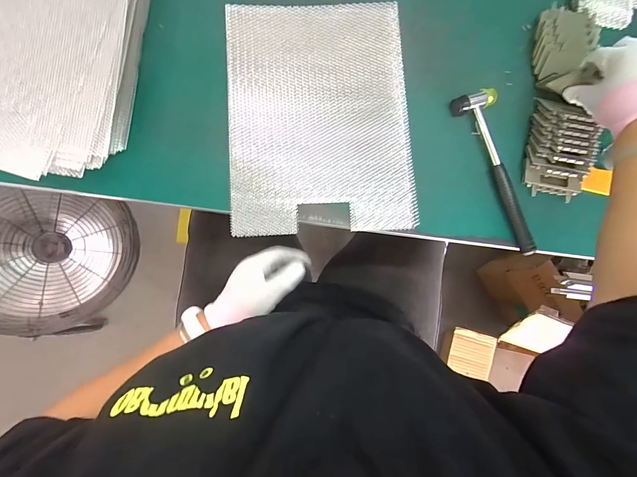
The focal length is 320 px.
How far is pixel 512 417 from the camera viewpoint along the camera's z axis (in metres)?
0.25

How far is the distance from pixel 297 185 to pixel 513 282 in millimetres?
1003

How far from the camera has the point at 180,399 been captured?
0.24m

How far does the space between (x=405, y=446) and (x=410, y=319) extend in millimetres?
366

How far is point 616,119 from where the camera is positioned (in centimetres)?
36.8

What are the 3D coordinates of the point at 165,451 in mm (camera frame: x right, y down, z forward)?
(-97, 135, 205)

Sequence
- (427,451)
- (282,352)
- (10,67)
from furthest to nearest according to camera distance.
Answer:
(10,67) → (282,352) → (427,451)

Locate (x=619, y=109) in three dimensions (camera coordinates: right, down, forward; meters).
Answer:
(0.339, -0.145, 0.365)

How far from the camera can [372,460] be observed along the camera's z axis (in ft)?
0.74

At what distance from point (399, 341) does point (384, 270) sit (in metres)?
0.23

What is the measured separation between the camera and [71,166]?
377mm

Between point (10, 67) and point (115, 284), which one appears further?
point (115, 284)

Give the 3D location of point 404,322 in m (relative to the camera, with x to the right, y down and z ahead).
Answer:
(0.153, 0.150, 0.574)

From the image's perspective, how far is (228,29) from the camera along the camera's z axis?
1.494 ft

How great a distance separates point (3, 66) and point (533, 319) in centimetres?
101.4

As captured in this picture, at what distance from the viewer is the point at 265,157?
1.465 ft

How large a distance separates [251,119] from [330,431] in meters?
0.39

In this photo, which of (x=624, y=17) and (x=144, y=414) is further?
(x=624, y=17)

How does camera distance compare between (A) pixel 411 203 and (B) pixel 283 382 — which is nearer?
(B) pixel 283 382

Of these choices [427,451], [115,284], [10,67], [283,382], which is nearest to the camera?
[427,451]

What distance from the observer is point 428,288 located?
0.63 m

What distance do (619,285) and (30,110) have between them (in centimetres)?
65.6

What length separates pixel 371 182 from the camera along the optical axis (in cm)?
46.0
